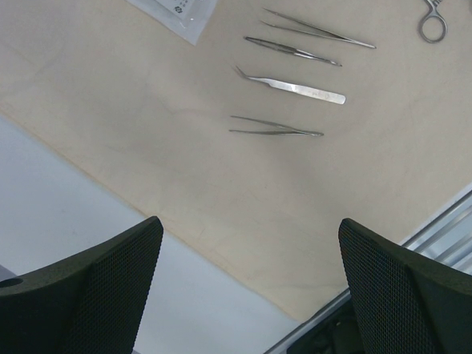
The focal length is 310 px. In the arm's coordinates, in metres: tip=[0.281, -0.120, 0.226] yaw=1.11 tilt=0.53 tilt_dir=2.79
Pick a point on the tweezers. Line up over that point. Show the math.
Tweezers: at (288, 130)
Where the gripper would land: (263, 135)
Error right in the picture ≈ 0.028 m
Error up in the picture ≈ 0.006 m
Picture right, in the arm's axes = (cos(yaw), sin(yaw)) = (cos(1.11), sin(1.11)) = (0.445, 0.896)
Picture up, in the arm's axes = (-sin(yaw), cos(yaw)) = (-0.896, 0.445)
Move = error right · picture right + error up · picture up = 0.028 · (0.445, 0.896) + 0.006 · (-0.896, 0.445) = (0.007, 0.028) m
Target = tip + move = (0.281, -0.120) + (0.007, 0.028) = (0.288, -0.092) m
Distance to move = √(0.007² + 0.028²) = 0.029 m
Lined up before the move (within 0.02 m)? 0.029 ≥ 0.02, so no
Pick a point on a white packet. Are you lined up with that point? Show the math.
White packet: at (183, 8)
Where the gripper would land: (263, 135)
Error right in the picture ≈ -0.081 m
Error up in the picture ≈ 0.126 m
Picture right, in the arm's axes = (cos(yaw), sin(yaw)) = (cos(1.11), sin(1.11)) = (0.445, 0.896)
Picture up, in the arm's axes = (-sin(yaw), cos(yaw)) = (-0.896, 0.445)
Move = error right · picture right + error up · picture up = -0.081 · (0.445, 0.896) + 0.126 · (-0.896, 0.445) = (-0.149, -0.017) m
Target = tip + move = (0.281, -0.120) + (-0.149, -0.017) = (0.132, -0.137) m
Distance to move = √((-0.149)² + (-0.017)²) = 0.150 m
Lined up (within 0.02 m)? 0.150 ≥ 0.02, so no
